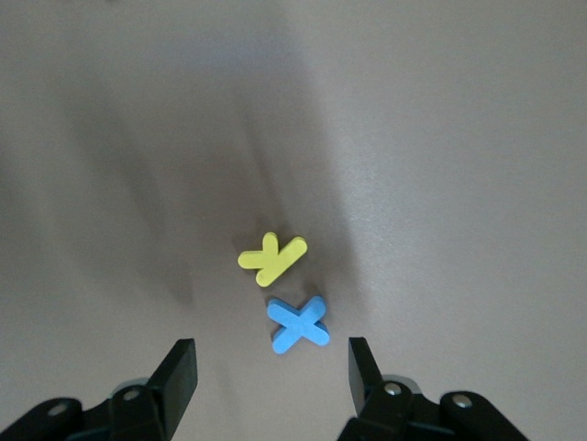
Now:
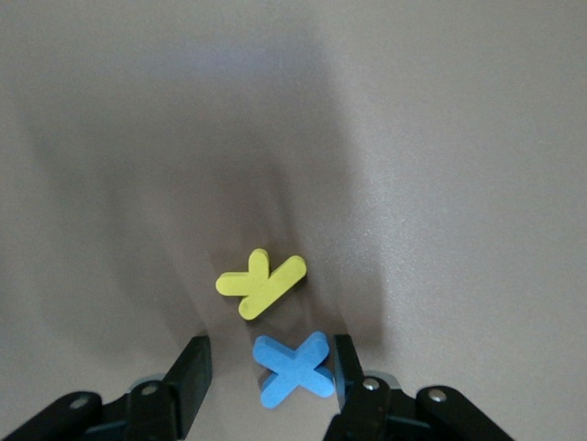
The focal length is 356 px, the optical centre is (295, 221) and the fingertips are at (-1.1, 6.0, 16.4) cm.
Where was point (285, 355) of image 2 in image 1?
[292, 313]
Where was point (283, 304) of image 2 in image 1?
[289, 274]
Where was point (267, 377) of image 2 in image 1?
[277, 330]
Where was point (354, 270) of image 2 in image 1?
[344, 247]
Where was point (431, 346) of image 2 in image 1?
[405, 304]
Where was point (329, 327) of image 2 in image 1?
[326, 291]
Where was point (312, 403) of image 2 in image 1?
[313, 350]
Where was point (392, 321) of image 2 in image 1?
[375, 285]
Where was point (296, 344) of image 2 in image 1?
[300, 305]
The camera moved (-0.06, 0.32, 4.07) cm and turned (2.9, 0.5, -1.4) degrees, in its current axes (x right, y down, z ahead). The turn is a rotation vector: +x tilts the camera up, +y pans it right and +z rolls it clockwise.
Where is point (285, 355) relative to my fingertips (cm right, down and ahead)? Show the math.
Same point in image 1: (292, 313)
Lens distortion: small
Corrected for the turn = (292, 313) rotated by (-2.9, -0.5, 1.4) degrees = (286, 332)
Disparity in y = 332 − 355 = -23 px
Pixels from centre = 332 − 221 = 111 px
Depth = (focal length × move down − pixels from centre × move ahead) / disparity = (356 × 0.32 − 111 × 4.07) / (-23) = (113.92 − 451.77) / (-23) = -337.85 / (-23) = 14.7 cm
Right of the camera = (x − centre x) × depth / focal length = (285 − 295) × 14.7 / 356 = -0.4 cm
Down from the camera = (y − centre y) × depth / focal length = (355 − 221) × 14.7 / 356 = 5.5 cm
From the fingertips = (right, down, depth) − fingertips = (-0.4, 5.5, 14.7) − (-1.1, 6.0, 16.4) = (0.7, -0.5, -1.7) cm
Between the fingers? yes
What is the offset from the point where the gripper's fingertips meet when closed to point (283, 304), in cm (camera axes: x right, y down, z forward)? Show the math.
Same point in image 1: (289, 274)
Lens distortion: small
Corrected for the turn = (289, 274) rotated by (-2.9, -0.5, 1.4) degrees = (284, 292)
Disparity in y = 292 − 304 = -12 px
Pixels from centre = 292 − 221 = 71 px
Depth = (focal length × move down − pixels from centre × move ahead) / disparity = (356 × 0.32 − 71 × 4.07) / (-12) = (113.92 − 288.97) / (-12) = -175.05 / (-12) = 14.6 cm
Right of the camera = (x − centre x) × depth / focal length = (283 − 295) × 14.6 / 356 = -0.5 cm
Down from the camera = (y − centre y) × depth / focal length = (304 − 221) × 14.6 / 356 = 3.4 cm
From the fingertips = (right, down, depth) − fingertips = (-0.5, 3.4, 14.6) − (-1.1, 6.0, 16.4) = (0.6, -2.6, -1.8) cm
Between the fingers? no
